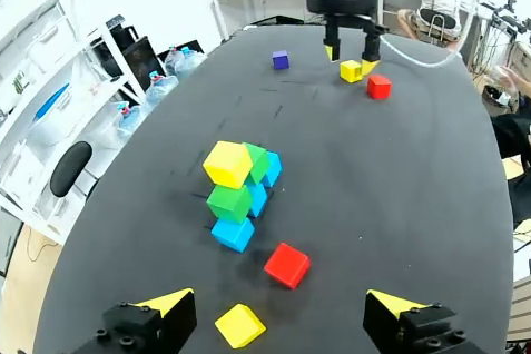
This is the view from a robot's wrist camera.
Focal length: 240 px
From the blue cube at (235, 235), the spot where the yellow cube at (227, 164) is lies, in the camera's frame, 0.1 cm to the left, 6.4 cm up and 3.2 cm back.
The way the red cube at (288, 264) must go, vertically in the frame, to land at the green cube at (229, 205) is up.
